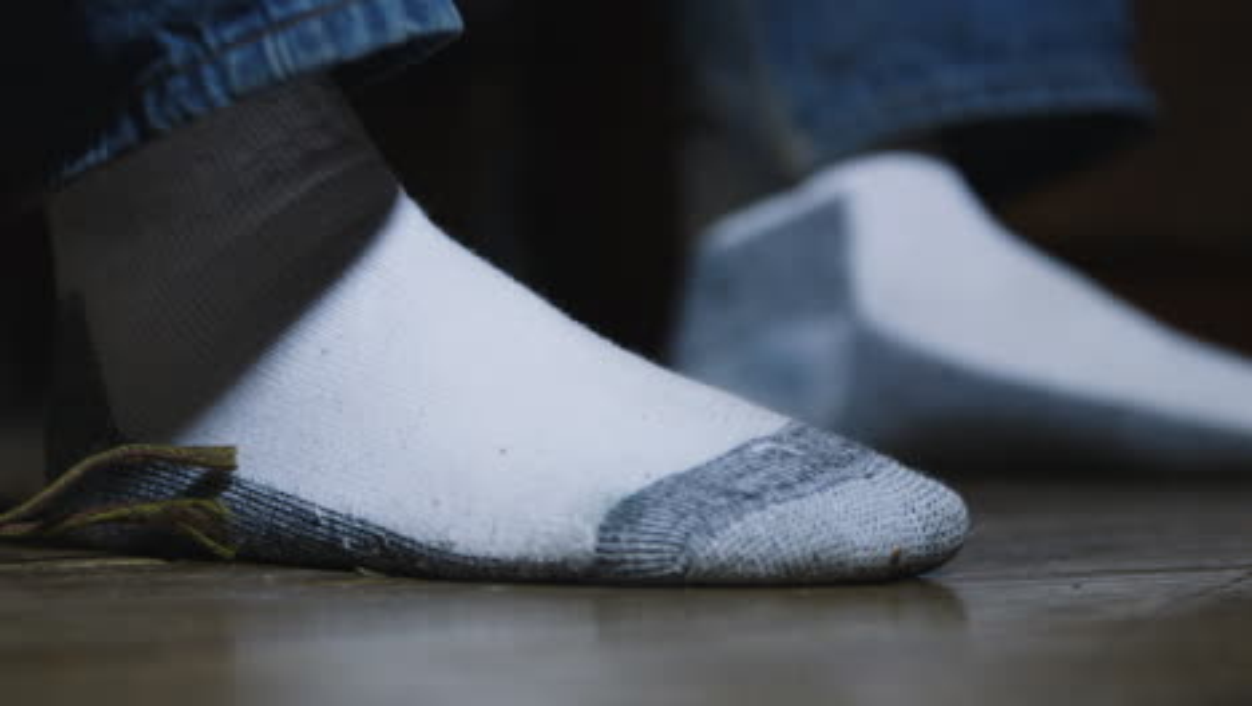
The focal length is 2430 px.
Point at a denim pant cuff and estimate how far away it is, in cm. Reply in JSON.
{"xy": [975, 100], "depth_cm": 121.3}
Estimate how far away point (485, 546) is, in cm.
70.9
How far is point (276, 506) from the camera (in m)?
0.748
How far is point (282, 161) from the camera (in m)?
0.772
